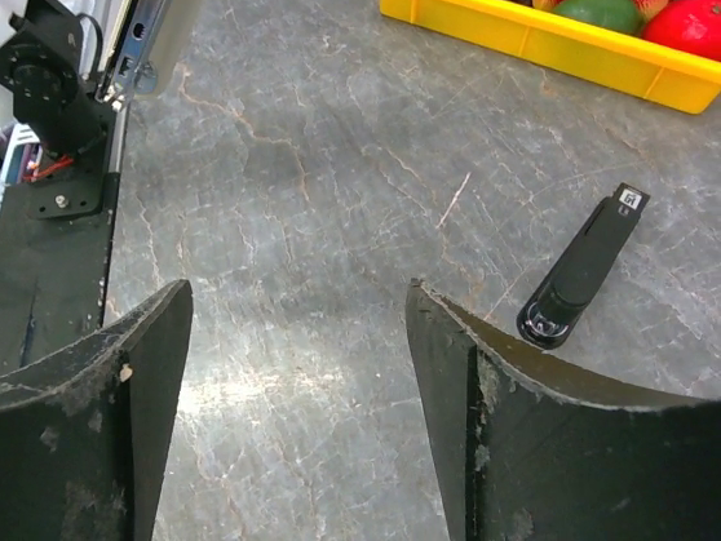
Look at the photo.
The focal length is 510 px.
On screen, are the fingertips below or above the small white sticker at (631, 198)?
Below
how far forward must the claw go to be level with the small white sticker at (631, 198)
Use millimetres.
183 mm
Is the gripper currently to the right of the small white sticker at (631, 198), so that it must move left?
Nope
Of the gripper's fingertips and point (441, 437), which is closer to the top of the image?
The gripper's fingertips
